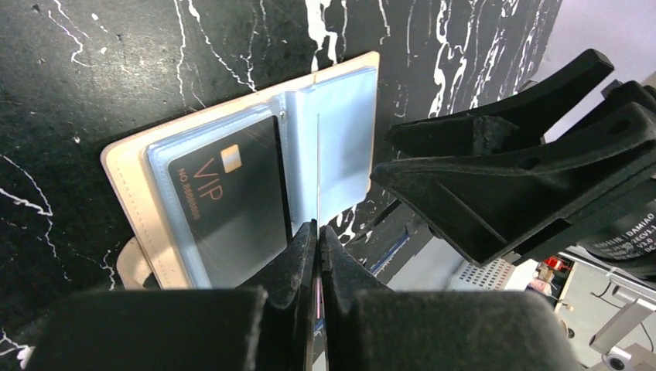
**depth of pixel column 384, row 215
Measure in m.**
0.32m

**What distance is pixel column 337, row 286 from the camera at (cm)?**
8cm

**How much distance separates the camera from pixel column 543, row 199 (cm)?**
16cm

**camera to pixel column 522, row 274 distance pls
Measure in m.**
0.81m

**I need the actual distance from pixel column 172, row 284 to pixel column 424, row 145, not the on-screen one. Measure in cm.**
17cm

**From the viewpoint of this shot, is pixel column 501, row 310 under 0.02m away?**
nope

